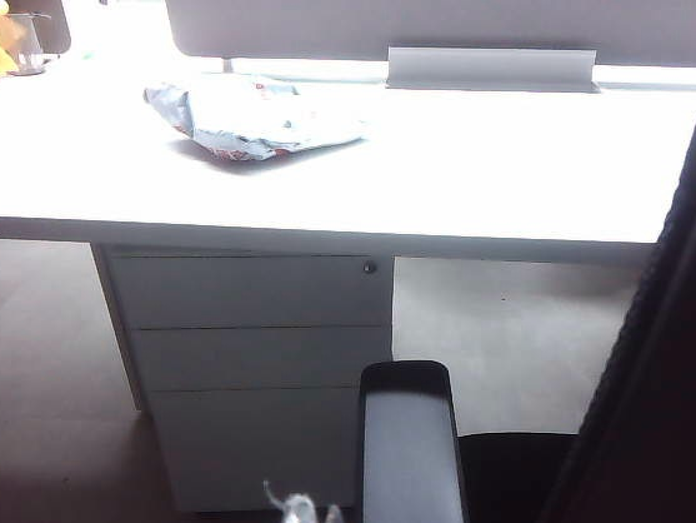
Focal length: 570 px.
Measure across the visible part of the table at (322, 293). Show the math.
True size: about 72.2 cm
Edge pixels: (313, 493), (333, 84)
Size in pixels = sqrt((333 - 313)^2 + (493 - 84)^2) = 409 px
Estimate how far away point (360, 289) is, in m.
0.81
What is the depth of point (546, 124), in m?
0.81
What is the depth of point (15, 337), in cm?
151.3
